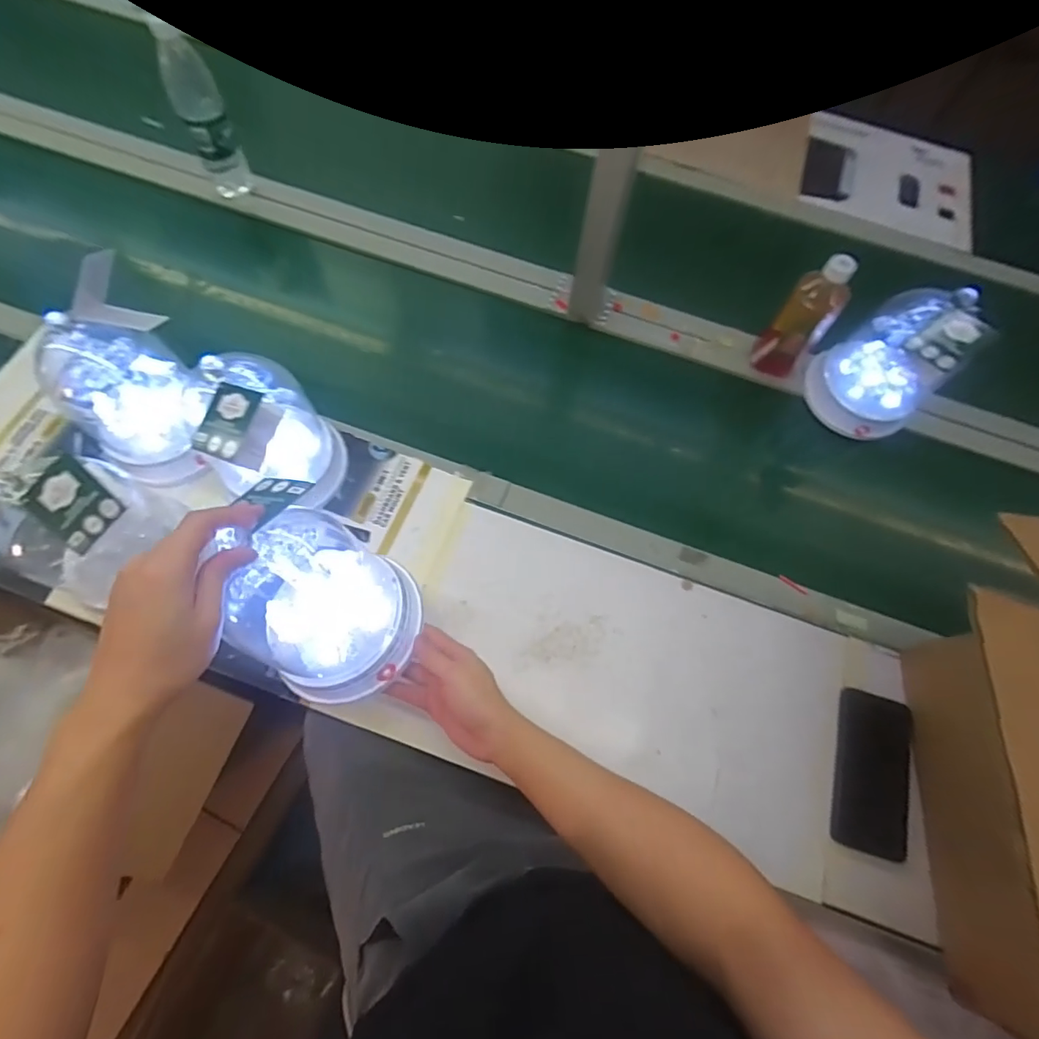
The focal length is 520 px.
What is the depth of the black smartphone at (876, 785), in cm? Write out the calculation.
Edges: (877, 695), (868, 855)
True size across the view ~ 17.9 cm
Size in pixels = sqrt((877 - 868)**2 + (855 - 695)**2) = 160 px
Depth = focal length * true size / size in pixels = 520 * 17.9 / 160 = 58.2 cm
